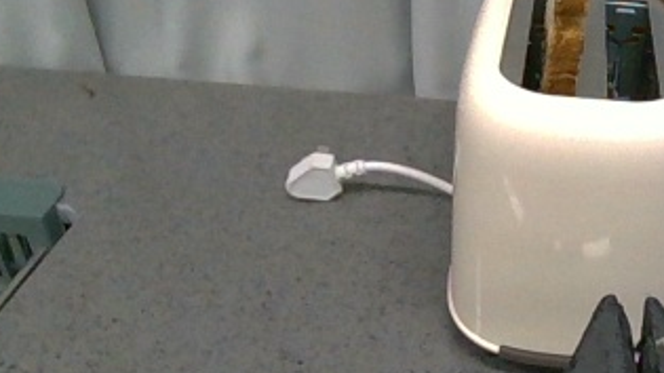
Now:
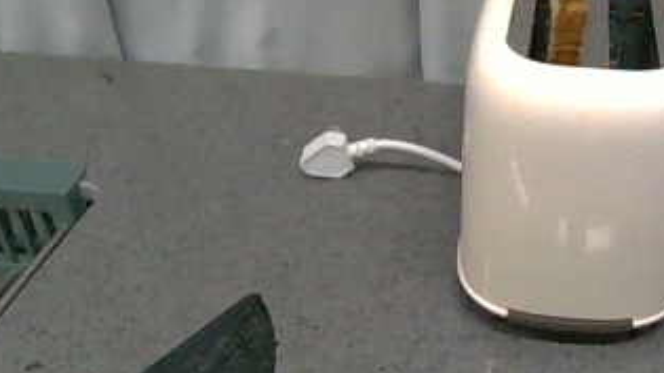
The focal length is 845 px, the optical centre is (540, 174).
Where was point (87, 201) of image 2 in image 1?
[65, 224]
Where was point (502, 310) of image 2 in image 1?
[494, 346]
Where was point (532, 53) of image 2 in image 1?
[526, 79]
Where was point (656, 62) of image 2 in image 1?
[656, 88]
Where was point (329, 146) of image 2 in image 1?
[316, 168]
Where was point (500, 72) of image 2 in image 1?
[493, 101]
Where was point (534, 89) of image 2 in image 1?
[528, 119]
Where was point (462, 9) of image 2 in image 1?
[455, 23]
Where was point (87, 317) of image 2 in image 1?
[60, 350]
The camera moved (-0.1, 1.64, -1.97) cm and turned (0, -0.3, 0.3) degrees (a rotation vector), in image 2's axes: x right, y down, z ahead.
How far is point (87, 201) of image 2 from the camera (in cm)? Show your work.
Same point in image 1: (65, 224)
Lens distortion: small
Corrected for the turn = (65, 224) rotated by (0, 0.3, -0.3) degrees = (71, 226)
Parallax in y = 226 - 201 = 25 px
Pixels from centre = 226 - 174 = 52 px
Depth = (focal length × move down - pixels from centre × move ahead) / parallax = (845 × 1.64 - 52 × (-1.97)) / 25 = (1385.8 - (-102.44)) / 25 = 1488.24 / 25 = 59.5 cm
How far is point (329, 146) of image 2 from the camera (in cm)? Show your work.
Same point in image 1: (316, 168)
Lens distortion: small
Corrected for the turn = (316, 168) rotated by (0, 0.3, -0.3) degrees = (321, 169)
Parallax in y = 169 - 146 = 23 px
Pixels from centre = 169 - 174 = -5 px
Depth = (focal length × move down - pixels from centre × move ahead) / parallax = (845 × 1.64 - (-5) × (-1.97)) / 23 = (1385.8 - 9.85) / 23 = 1375.95 / 23 = 59.8 cm
